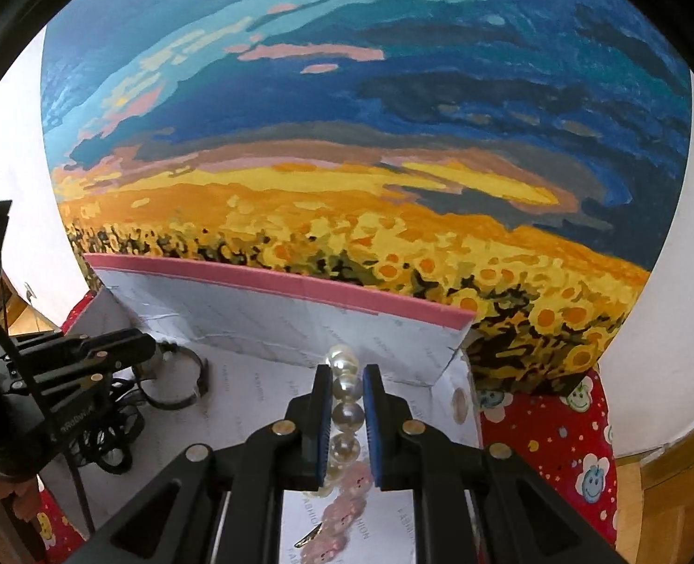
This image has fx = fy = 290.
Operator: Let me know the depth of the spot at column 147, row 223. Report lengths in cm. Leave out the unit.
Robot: 15.6
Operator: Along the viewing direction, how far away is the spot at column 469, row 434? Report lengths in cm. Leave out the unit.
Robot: 10.8
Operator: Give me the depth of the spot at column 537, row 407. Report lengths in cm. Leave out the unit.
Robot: 15.6
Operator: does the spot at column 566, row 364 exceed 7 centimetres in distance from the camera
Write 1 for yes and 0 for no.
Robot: 1
